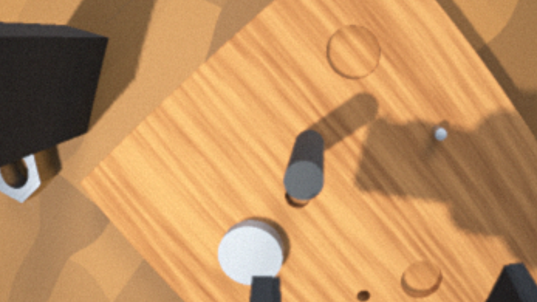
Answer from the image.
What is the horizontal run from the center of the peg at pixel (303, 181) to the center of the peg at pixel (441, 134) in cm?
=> 5.4
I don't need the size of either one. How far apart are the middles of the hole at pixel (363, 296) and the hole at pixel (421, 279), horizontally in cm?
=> 2.8
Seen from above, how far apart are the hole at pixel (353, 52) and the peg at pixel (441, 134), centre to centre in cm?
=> 4.8
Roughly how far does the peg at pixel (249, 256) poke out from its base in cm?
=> 0.8
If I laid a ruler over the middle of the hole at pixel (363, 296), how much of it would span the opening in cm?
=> 0.7
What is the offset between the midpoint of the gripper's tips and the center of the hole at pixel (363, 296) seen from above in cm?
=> 4.6
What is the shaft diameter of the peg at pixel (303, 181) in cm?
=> 1.2
